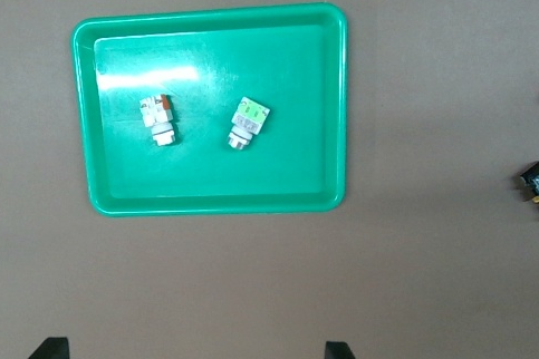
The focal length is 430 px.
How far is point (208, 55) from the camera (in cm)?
55.0
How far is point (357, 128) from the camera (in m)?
0.559
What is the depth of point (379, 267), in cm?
60.1
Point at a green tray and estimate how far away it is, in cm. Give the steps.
Location: (277, 56)
Edge pixels: (80, 120), (345, 105)
Apparent size = √((345 - 80)² + (120 - 105)²) = 265 px
Physical size ≈ 33.7 cm
Distance from the camera = focal length · physical size / apparent size = 430 · 33.7 / 265 = 54.7 cm
